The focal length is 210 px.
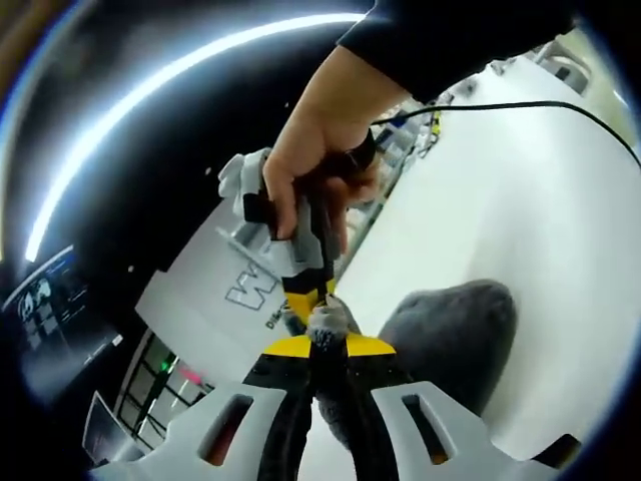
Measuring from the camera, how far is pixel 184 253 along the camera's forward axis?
2563mm

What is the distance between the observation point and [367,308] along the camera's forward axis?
495 millimetres

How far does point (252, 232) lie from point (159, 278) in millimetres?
1521

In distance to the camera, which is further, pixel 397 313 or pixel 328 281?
pixel 397 313

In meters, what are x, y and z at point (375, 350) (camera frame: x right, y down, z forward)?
(0.024, 0.052, 0.088)

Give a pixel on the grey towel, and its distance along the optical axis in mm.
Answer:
(456, 336), 149 mm

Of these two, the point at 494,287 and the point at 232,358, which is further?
the point at 232,358

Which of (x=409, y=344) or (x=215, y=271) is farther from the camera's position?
(x=215, y=271)

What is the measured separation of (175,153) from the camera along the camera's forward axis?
5.855 ft

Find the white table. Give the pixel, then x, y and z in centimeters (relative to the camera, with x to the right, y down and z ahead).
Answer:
(501, 200), at (25.0, -5.5, 21.9)

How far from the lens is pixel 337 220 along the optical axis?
0.225 m

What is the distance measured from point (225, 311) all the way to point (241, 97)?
9.019ft

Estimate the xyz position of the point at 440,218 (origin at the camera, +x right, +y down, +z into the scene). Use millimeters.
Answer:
(248, -45, 406)

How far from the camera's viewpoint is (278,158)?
0.174 m

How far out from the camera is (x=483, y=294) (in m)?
0.143

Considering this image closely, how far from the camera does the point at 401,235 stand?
61.2 cm

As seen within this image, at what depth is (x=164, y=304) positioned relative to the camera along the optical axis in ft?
6.993

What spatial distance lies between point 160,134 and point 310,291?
7.657ft

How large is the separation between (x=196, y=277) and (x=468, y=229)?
3.003 m

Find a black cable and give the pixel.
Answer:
(501, 105)
